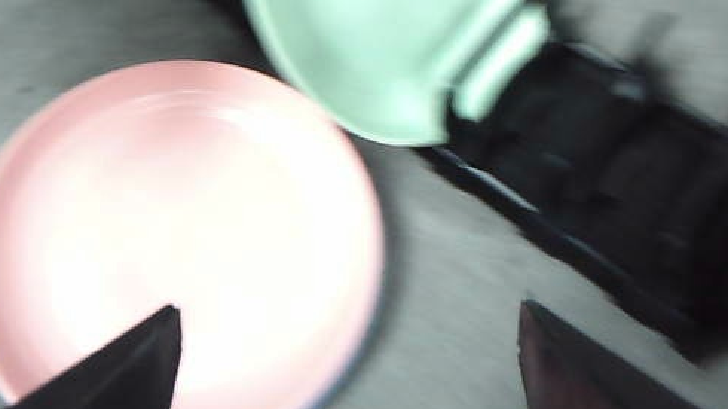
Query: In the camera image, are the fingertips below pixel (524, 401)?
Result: no
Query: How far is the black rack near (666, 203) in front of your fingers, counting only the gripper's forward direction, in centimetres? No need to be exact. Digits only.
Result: 22
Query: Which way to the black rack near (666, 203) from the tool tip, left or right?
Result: right
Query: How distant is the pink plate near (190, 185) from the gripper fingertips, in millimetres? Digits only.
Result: 257
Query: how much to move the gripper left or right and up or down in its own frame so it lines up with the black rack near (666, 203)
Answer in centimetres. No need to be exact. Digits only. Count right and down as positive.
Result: [17, 8]
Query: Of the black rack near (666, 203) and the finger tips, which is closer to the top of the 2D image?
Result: the black rack near (666, 203)
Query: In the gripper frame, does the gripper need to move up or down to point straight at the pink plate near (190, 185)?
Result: down
